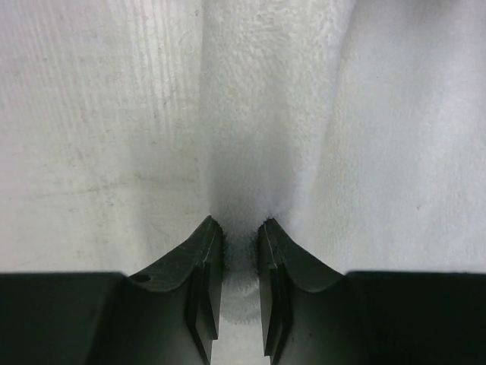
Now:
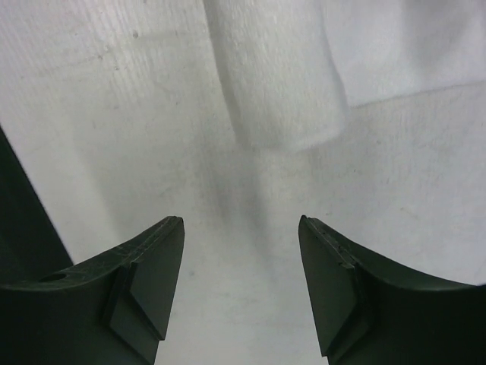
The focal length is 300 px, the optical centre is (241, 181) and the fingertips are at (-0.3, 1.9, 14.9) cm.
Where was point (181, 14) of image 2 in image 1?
[191, 162]
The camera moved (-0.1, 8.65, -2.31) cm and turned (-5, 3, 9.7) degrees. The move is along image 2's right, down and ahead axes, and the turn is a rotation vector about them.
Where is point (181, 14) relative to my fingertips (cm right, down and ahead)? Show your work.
Same point in image 1: (191, 162)
Lens distortion: small
With the camera's turn undone = (191, 162) rotated by (5, -3, -9.7) degrees = (170, 146)
Parallax in y = 146 - 14 = 132 px
Pixels from centre = 146 - 181 = -35 px
Depth = (focal length · move down - pixels from centre · move ahead) / parallax = (300 · 8.65 - (-35) · (-2.31)) / 132 = (2595 - 80.85) / 132 = 2514.15 / 132 = 19.0 cm
Right of the camera ≈ -3.9 cm
Down from the camera ≈ -10.7 cm
Offset = (right, down, depth) - fingertips = (-3.9, -10.7, 19.0) - (-0.3, 1.9, 14.9) = (-3.6, -12.6, 4.1) cm
Between the fingers? no
